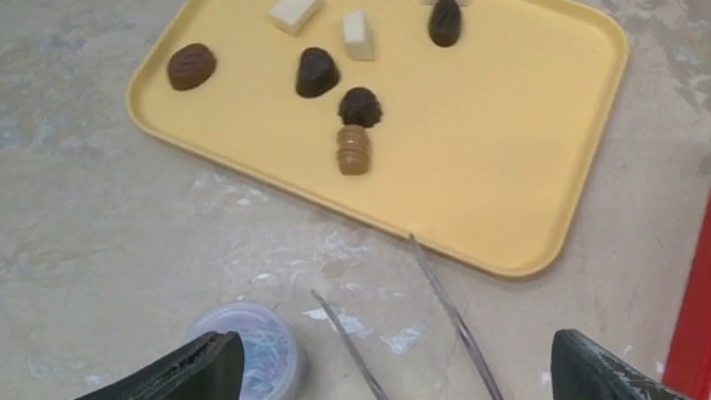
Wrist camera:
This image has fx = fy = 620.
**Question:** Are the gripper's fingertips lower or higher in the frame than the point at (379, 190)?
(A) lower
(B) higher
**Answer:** (A) lower

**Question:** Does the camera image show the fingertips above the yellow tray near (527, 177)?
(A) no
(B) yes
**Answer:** (A) no

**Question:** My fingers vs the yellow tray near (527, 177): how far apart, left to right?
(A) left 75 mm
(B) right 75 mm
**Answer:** (B) right 75 mm

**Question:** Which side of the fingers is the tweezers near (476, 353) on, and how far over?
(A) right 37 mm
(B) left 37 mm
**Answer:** (A) right 37 mm

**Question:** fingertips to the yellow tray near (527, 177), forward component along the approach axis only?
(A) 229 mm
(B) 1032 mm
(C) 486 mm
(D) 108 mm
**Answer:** (A) 229 mm

